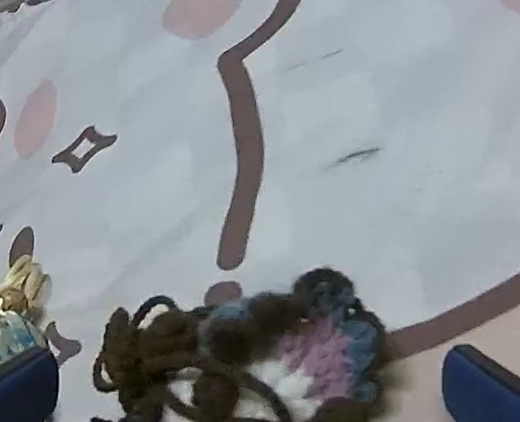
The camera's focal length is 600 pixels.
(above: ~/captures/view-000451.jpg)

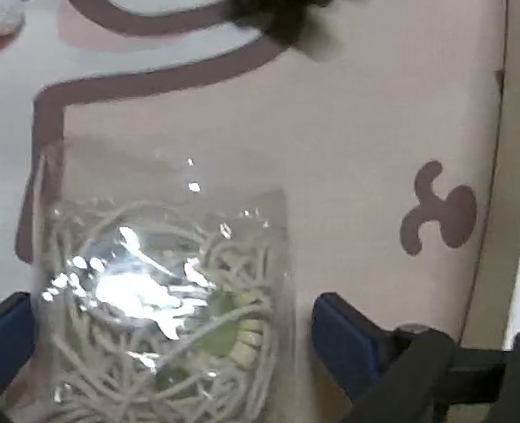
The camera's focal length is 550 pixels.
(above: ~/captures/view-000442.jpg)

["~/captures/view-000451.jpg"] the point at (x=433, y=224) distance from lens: 200 millimetres
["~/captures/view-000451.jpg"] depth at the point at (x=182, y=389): 153 millimetres
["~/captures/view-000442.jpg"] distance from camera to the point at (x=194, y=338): 130 millimetres
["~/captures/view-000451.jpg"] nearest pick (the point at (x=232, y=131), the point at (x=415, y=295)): The point at (x=415, y=295)
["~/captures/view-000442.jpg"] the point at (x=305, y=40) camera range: 209 millimetres
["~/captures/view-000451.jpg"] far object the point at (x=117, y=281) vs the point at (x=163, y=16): The point at (x=163, y=16)
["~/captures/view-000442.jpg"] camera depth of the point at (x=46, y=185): 183 millimetres
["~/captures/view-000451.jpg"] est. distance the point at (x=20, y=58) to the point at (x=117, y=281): 184 millimetres
